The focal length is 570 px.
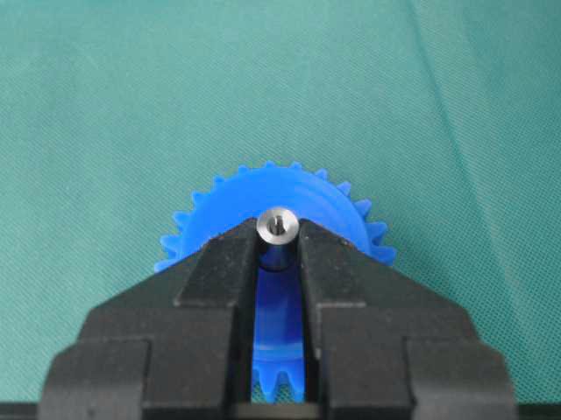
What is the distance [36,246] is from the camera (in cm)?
22.0

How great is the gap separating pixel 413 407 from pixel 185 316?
38mm

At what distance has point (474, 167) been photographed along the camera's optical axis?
0.760 feet

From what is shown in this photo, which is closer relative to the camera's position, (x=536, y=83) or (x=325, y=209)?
(x=325, y=209)

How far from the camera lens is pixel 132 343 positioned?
83mm

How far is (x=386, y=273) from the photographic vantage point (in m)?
0.111

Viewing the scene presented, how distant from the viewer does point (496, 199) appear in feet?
0.739

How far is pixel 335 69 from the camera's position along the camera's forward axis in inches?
9.95

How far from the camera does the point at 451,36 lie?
0.852 ft

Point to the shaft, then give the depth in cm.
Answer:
[278, 224], 14.3 cm

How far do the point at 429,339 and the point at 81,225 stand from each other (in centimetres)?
17.1

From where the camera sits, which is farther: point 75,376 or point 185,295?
point 185,295

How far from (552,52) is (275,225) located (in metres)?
0.184

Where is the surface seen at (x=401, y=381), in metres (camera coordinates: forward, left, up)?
(0.079, -0.017, -0.023)

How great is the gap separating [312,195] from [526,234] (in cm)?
9.4

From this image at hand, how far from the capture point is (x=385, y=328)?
8.9 cm

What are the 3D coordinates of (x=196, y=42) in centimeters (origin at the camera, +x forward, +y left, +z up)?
(26.0, 3.7, 8.0)

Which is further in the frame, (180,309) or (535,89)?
(535,89)
